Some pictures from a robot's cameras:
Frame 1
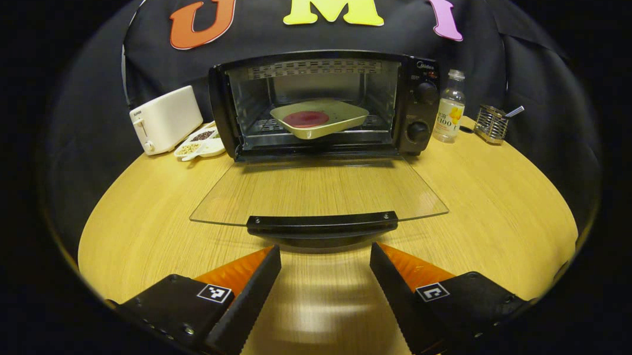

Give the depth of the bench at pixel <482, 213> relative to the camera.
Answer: Approx. 7 inches.
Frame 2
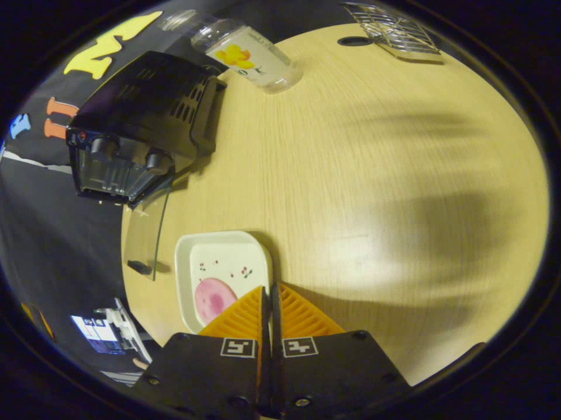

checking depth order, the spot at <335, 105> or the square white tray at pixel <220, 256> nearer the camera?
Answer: The spot at <335, 105>.
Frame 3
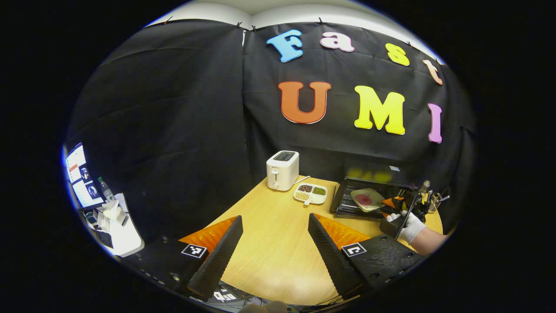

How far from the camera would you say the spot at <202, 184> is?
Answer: Approx. 28 inches.
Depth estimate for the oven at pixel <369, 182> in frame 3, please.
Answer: Approx. 15 inches.
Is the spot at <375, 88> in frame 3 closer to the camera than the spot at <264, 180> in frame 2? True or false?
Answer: False.
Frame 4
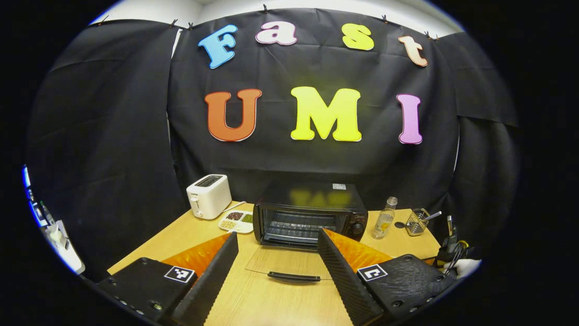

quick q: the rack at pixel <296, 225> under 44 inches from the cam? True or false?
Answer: True.
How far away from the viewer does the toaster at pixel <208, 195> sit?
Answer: Approx. 23 inches.
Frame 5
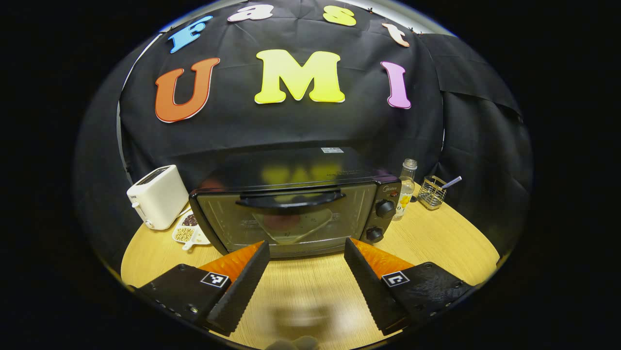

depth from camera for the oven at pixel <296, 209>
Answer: Approx. 7 inches.
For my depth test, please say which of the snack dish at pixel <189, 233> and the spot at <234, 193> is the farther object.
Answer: The snack dish at pixel <189, 233>.
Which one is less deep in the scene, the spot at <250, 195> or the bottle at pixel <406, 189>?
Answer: The spot at <250, 195>.
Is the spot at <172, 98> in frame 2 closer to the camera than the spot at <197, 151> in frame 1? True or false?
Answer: True.
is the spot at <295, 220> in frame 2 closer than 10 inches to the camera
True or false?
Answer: True.
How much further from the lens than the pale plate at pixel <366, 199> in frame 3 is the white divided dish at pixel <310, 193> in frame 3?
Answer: Approx. 5 inches.
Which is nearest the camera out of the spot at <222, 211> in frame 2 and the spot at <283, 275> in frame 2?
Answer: The spot at <283, 275> in frame 2.
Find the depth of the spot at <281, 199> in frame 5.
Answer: Approx. 7 inches.
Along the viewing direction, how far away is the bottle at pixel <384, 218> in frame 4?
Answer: Approx. 18 inches.
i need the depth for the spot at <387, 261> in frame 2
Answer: Approx. 4 inches.
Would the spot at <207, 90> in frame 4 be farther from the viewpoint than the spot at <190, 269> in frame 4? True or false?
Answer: True.
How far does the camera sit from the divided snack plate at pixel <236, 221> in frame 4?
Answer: Approx. 24 inches.
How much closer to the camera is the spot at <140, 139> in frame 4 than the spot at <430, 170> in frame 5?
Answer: 6 inches.
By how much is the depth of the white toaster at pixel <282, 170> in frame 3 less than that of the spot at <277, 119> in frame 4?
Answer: 5 inches.
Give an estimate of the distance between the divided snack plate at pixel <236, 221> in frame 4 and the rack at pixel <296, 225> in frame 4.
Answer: Approx. 9 inches.
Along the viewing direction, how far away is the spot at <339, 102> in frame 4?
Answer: Approx. 28 inches.
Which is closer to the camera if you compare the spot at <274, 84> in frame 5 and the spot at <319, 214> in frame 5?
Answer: The spot at <319, 214> in frame 5.
